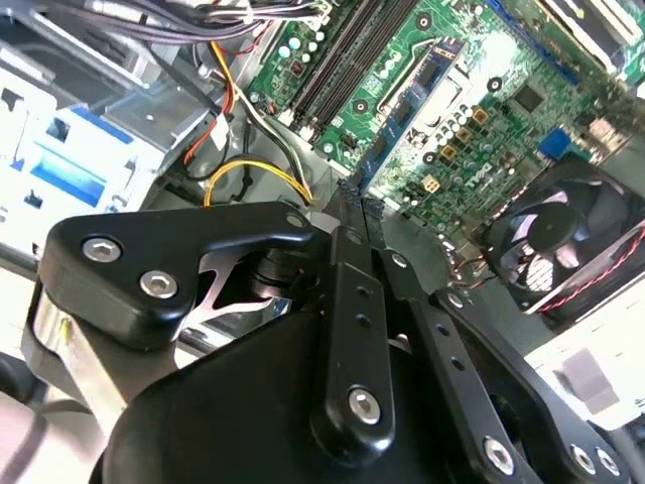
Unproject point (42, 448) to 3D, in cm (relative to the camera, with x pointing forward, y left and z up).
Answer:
(35.3, 24.9, -18.6)

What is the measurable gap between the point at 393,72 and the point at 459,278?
0.18m

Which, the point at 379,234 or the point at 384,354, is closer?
the point at 384,354

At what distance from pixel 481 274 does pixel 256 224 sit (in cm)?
28.4

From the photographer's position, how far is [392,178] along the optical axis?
1.161ft

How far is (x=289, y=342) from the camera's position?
0.08m

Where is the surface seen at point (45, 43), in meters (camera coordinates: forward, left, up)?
(0.201, 0.140, 0.100)

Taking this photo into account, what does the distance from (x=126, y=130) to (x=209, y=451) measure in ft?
0.57

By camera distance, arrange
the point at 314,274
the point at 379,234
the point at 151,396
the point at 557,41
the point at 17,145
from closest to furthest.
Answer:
the point at 151,396, the point at 314,274, the point at 379,234, the point at 17,145, the point at 557,41

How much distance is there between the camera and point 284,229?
4.38 inches

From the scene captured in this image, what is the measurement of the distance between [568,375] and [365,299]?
0.37 metres

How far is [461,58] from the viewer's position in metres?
0.30

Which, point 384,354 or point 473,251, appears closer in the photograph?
point 384,354

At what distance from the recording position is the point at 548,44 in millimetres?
264

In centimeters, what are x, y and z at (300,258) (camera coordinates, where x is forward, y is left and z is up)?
(11.3, 0.6, -0.5)

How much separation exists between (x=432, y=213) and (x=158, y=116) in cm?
25.2

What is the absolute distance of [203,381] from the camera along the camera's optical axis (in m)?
0.06

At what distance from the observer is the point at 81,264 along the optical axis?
0.07 meters

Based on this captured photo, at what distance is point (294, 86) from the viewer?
0.31m

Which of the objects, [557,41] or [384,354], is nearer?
[384,354]

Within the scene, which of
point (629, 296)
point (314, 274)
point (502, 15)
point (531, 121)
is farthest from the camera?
point (531, 121)

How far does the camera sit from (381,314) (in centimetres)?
8.9

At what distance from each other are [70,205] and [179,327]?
162 mm
